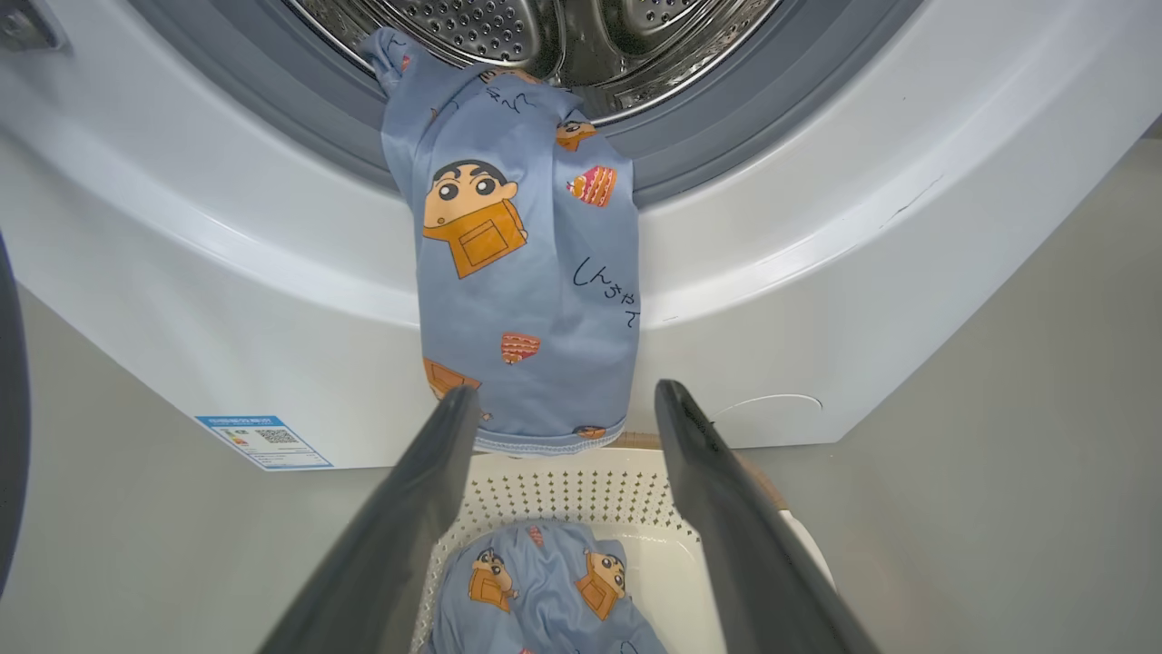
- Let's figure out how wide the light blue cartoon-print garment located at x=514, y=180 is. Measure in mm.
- About 105 mm
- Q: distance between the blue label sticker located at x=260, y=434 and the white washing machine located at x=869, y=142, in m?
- About 0.455 m
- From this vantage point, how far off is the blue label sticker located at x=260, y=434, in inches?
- About 13.9 in
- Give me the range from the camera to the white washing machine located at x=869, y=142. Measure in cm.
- About 20.7 cm
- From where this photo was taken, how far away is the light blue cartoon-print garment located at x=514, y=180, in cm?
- About 19.9 cm
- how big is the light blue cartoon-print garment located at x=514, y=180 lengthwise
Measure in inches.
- About 9.0 in
